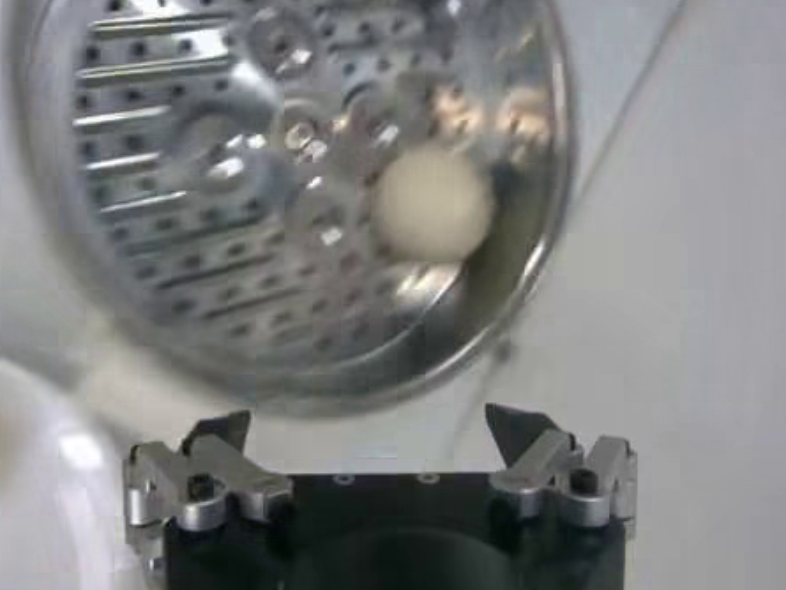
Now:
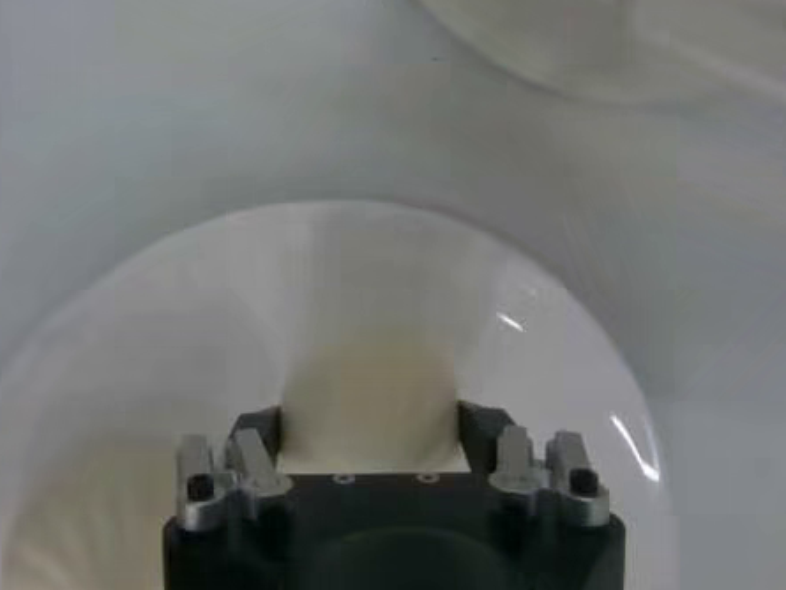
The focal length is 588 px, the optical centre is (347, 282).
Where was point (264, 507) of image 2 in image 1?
on the gripper
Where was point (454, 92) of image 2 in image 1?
[86, 297]
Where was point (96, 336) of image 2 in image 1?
out of view
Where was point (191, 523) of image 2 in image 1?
on the gripper
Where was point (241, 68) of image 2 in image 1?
out of view
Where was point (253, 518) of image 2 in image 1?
on the gripper
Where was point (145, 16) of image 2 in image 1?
out of view
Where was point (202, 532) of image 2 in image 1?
on the gripper
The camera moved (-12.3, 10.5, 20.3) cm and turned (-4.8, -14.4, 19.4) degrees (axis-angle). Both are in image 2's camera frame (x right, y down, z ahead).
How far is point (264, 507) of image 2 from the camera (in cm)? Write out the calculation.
Same point in image 1: it moves with the camera, so can't triangulate
Estimated depth: about 14.9 cm
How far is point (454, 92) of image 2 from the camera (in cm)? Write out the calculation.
Same point in image 1: (86, 297)
Lens distortion: small
Without the rotation = (86, 297) rotated by (4.8, 14.4, -19.4) degrees = (256, 305)
Shift in y = 305 - 92 = 213 px
Pixels from centre = 305 - 282 = 23 px
Depth = (focal length * move down - pixels from centre * move ahead) / shift = (588 * 10.5 - 23 * 20.3) / 213 = (6174 - 466.9) / 213 = 5707.1 / 213 = 26.8 cm
